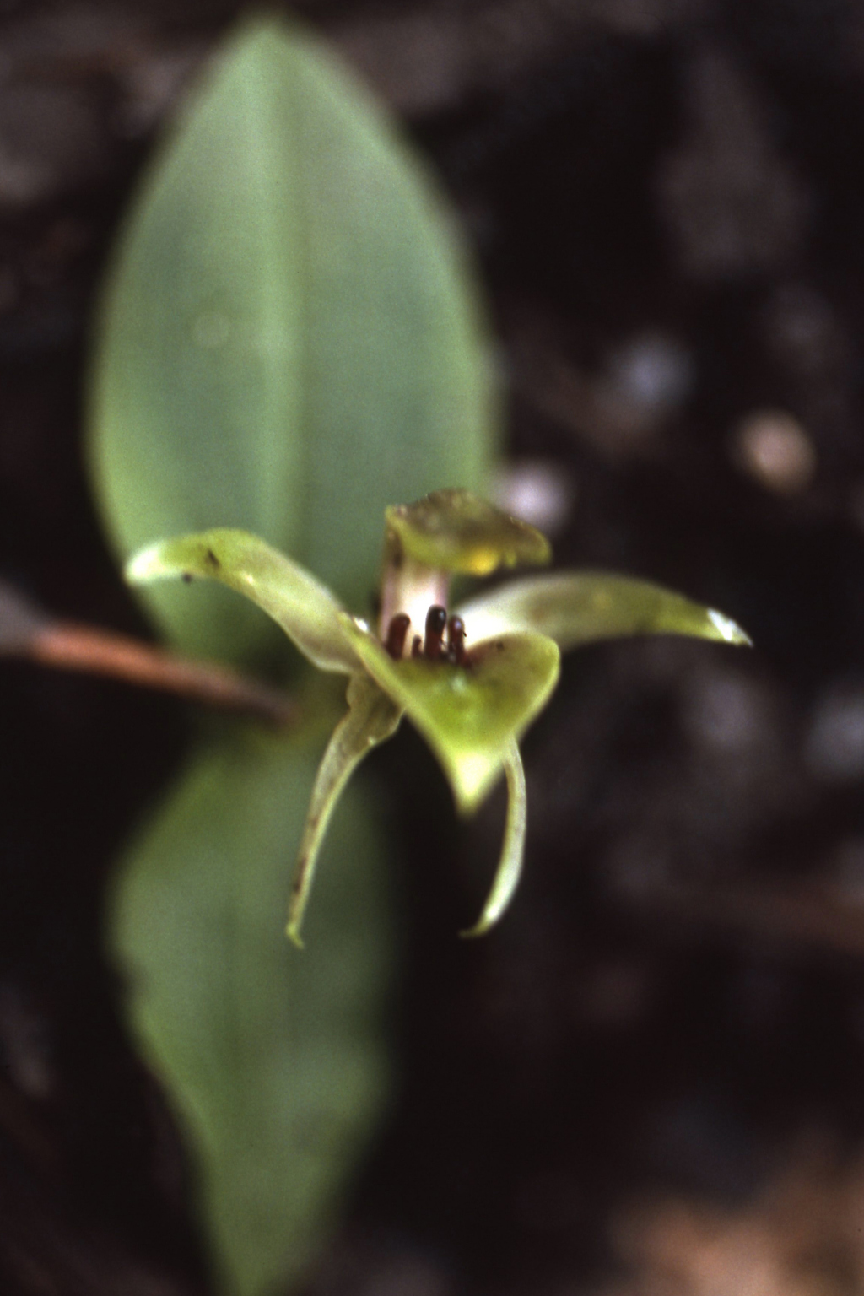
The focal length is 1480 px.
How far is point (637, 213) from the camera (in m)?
0.100
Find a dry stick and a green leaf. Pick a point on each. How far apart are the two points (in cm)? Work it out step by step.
Dry stick: pixel (153, 670), depth ≈ 8.1 cm
Green leaf: pixel (281, 336), depth ≈ 8.5 cm
Difference across the image ≈ 2.0 cm
Depth difference = 8.5 - 8.1 = 0.4 cm
Total distance = √(difference across the image² + depth difference²) = √(2.0² + 0.4²) = 2.0 cm
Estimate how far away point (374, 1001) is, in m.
0.091
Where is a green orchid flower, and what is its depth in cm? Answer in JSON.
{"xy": [437, 650], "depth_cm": 6.7}
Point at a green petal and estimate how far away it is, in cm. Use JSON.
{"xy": [591, 611], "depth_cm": 7.2}
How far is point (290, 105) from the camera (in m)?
0.085
